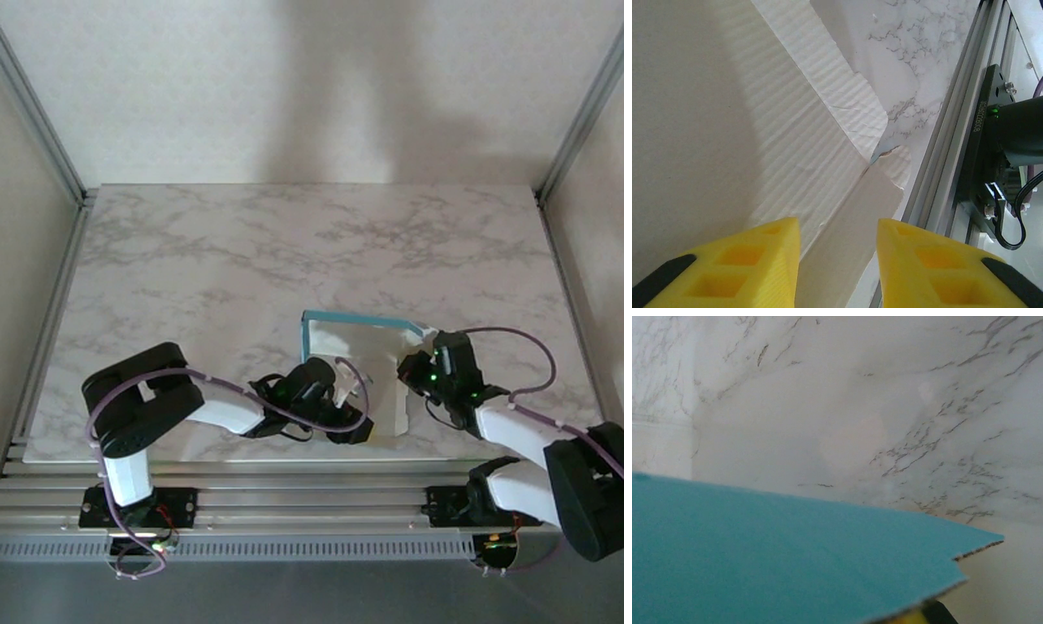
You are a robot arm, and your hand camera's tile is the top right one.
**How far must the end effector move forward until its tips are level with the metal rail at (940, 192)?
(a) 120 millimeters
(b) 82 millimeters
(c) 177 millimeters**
b

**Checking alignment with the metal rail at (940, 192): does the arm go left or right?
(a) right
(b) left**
a

